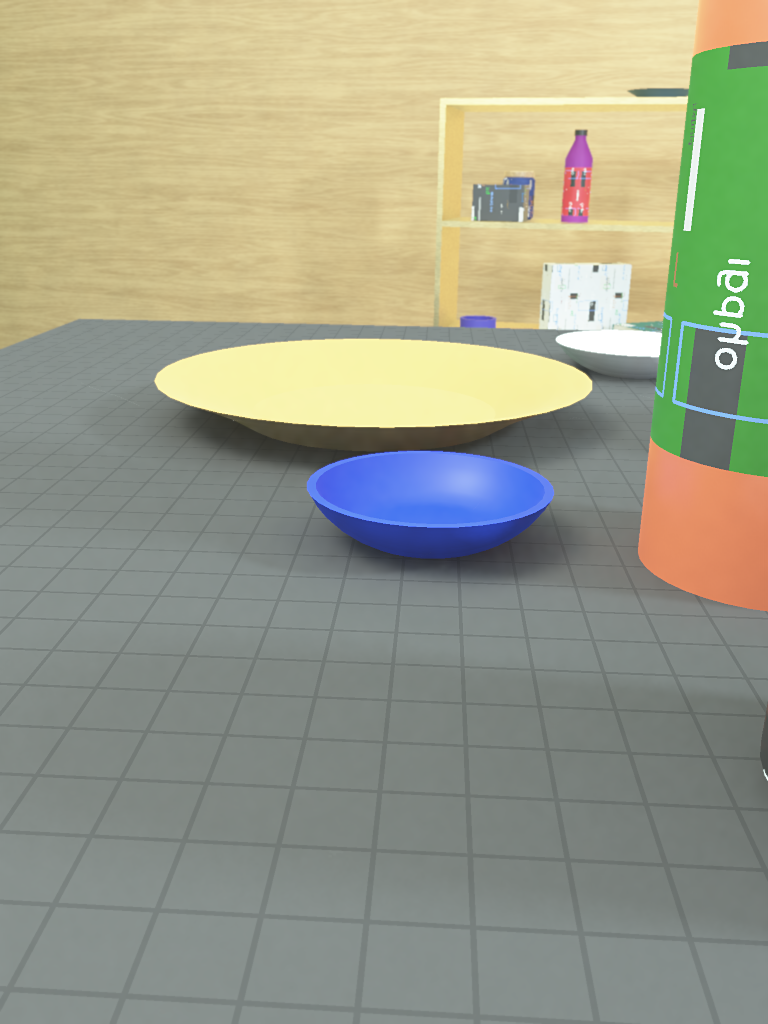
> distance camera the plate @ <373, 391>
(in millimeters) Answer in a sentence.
The estimated depth of the plate @ <373, 391> from the camera is 527 mm.
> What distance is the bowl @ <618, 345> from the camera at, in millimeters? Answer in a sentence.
The camera is separated from the bowl @ <618, 345> by 646 mm.
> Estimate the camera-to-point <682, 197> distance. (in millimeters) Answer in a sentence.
The distance from the camera to point <682, 197> is 270 mm.
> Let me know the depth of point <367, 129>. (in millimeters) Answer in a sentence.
From the viewpoint of this photo, point <367, 129> is 2906 mm away.
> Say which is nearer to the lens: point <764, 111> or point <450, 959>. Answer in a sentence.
Of point <764, 111> and point <450, 959>, the shallower in depth is point <450, 959>.
